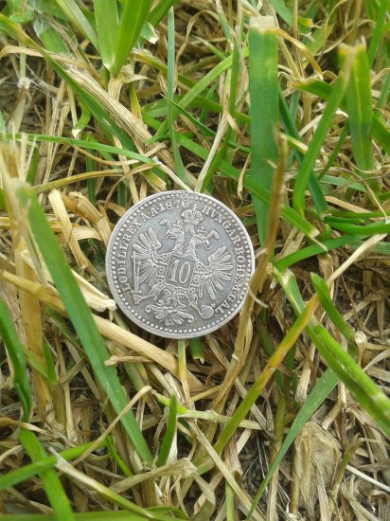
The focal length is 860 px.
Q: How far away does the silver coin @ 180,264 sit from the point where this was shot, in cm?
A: Its depth is about 10.6 cm.
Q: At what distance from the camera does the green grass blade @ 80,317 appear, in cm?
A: Around 9.2 cm.
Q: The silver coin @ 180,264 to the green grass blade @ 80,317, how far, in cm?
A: approx 1.8 cm
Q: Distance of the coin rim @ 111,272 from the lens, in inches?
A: 4.1 in from the camera.
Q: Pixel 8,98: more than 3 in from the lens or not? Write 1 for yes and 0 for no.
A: 1
